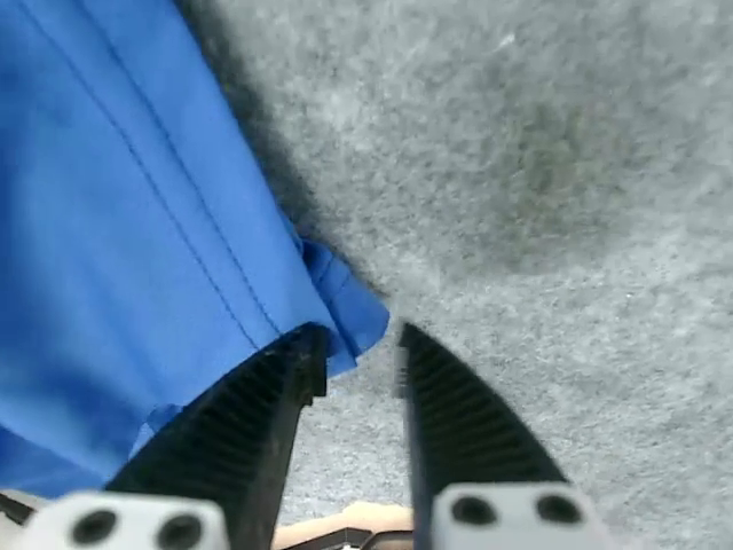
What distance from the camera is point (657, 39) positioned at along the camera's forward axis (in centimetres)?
9.4

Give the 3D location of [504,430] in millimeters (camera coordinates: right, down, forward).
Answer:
(26, 29, 92)

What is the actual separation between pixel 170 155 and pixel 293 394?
0.183ft

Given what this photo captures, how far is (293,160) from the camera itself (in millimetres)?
111

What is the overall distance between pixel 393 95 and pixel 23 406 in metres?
0.129

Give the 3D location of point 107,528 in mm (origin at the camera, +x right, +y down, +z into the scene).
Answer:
(-35, 36, 71)

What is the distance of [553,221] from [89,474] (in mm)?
165

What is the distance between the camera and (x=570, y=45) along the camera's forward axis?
95mm

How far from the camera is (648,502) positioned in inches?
8.90

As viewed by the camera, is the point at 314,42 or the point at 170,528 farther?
the point at 314,42

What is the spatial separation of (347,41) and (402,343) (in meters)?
0.067

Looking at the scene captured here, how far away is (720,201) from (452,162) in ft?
0.208

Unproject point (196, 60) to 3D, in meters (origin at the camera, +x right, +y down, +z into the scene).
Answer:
(-0.029, -0.037, 0.094)

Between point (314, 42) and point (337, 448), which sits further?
point (337, 448)

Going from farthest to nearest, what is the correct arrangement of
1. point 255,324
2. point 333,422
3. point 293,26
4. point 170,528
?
point 333,422 > point 255,324 > point 293,26 > point 170,528

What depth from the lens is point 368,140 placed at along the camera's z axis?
0.354 ft

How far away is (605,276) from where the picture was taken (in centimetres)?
13.5

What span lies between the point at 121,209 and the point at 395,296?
70 mm

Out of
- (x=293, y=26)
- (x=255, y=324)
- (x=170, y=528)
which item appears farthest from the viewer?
(x=255, y=324)

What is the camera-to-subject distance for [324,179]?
11.4 centimetres

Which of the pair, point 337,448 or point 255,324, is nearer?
point 255,324

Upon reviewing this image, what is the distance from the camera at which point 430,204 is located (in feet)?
0.391

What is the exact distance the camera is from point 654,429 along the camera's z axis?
0.185m
